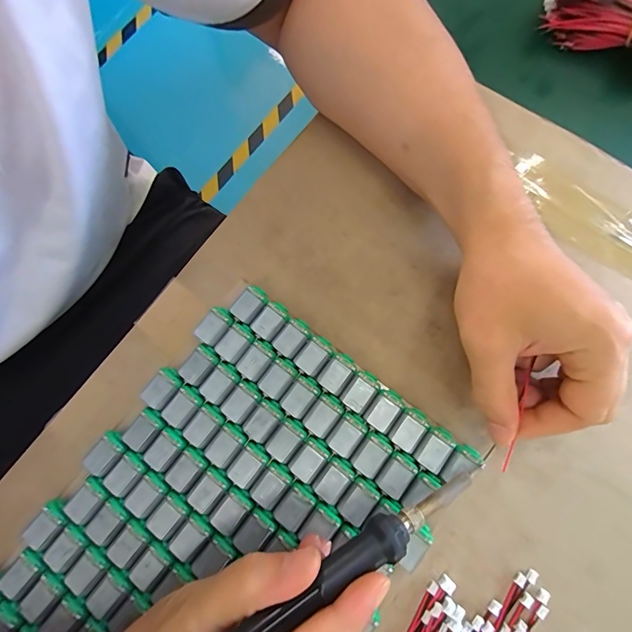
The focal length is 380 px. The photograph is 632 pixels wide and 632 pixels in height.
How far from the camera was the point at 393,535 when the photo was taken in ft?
0.60

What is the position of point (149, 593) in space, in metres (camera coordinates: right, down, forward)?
(-0.101, 0.168, 0.228)

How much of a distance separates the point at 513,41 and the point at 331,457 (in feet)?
1.19

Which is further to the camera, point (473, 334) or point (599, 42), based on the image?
point (599, 42)

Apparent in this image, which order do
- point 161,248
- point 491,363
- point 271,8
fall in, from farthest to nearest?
point 161,248 → point 271,8 → point 491,363

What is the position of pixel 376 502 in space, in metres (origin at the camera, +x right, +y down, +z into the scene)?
(0.037, 0.114, 0.230)

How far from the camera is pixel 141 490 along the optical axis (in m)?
0.24

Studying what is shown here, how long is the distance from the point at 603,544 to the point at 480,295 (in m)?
0.18

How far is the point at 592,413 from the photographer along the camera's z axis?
0.631ft

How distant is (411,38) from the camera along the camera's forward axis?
0.23 meters

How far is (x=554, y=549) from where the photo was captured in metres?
0.23

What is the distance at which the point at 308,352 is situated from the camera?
253 millimetres

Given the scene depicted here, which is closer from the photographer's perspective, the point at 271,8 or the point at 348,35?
the point at 348,35

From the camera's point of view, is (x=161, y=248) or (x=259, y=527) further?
(x=161, y=248)

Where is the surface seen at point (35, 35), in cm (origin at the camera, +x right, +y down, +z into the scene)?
(-14.2, -14.2, 19.1)

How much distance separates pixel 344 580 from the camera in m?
0.17

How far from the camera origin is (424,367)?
0.26 metres

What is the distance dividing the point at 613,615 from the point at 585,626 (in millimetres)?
19

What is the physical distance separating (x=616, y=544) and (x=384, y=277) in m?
0.22

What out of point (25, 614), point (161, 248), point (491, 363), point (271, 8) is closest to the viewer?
point (491, 363)

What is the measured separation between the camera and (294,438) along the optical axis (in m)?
0.24

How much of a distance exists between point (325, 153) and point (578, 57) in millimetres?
223

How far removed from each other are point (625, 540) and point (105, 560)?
321 mm
